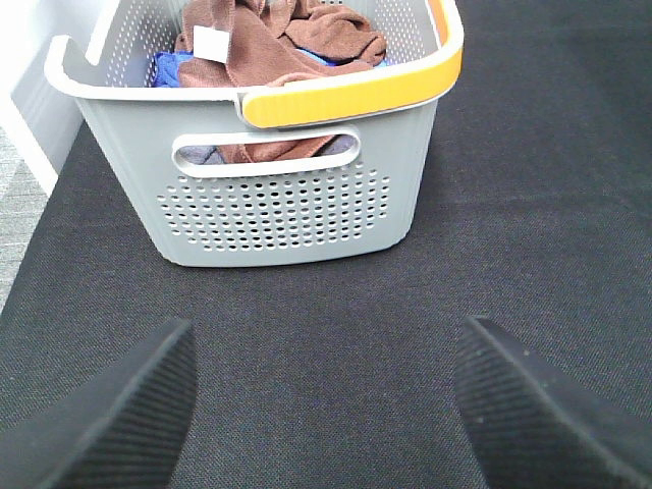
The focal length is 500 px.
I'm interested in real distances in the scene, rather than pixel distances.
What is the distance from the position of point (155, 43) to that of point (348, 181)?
11.82 inches

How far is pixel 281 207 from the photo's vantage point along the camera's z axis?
0.375 m

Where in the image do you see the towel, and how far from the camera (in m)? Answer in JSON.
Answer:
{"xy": [246, 71], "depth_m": 0.472}

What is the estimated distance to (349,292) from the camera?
42.1cm

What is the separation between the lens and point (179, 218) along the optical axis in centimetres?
38.1

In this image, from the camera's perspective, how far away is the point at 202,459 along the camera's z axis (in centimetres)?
34.0

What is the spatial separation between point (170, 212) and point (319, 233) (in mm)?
116

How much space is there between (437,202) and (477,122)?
0.437ft

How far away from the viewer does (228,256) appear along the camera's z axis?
16.54 inches

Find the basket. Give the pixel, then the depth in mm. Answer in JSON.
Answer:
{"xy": [274, 214], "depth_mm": 380}

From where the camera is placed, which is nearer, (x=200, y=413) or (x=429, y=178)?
(x=200, y=413)

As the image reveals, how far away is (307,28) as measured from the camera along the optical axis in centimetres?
56.7

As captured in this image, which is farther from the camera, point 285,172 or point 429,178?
point 429,178

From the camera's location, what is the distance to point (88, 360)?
1.277 feet

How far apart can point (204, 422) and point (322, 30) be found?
1.357 ft

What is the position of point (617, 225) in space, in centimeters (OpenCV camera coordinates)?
(26.5, 0.3, 45.9)

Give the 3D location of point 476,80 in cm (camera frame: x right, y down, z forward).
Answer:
(18.4, -17.1, 61.3)

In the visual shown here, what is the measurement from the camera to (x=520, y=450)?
8.9cm

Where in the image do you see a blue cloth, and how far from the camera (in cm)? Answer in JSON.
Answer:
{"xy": [168, 69], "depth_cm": 50.0}

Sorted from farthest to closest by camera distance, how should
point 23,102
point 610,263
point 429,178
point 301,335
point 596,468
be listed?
point 23,102 → point 429,178 → point 610,263 → point 301,335 → point 596,468
